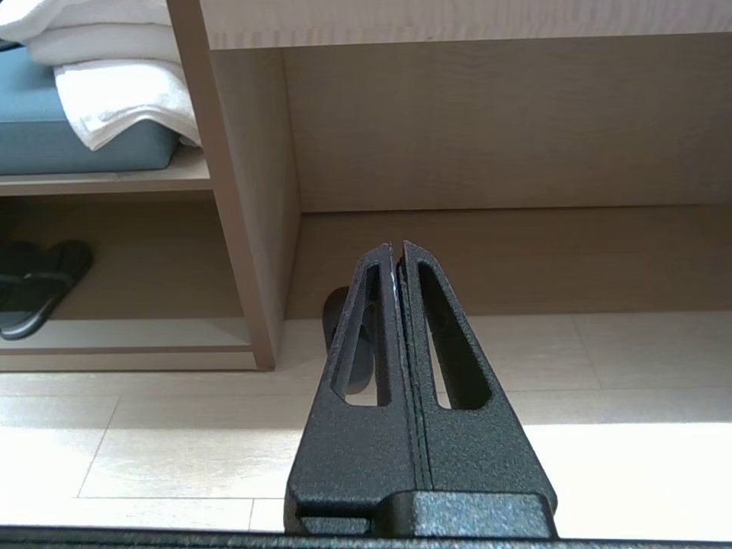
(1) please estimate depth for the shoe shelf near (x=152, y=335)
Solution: 36.7 inches
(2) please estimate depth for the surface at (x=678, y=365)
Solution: 37.5 inches
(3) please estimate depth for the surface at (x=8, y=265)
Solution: 40.5 inches
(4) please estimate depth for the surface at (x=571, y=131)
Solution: 46.5 inches
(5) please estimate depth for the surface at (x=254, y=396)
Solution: 36.2 inches
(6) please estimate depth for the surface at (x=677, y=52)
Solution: 42.1 inches
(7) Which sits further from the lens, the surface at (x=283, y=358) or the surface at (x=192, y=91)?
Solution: The surface at (x=283, y=358)
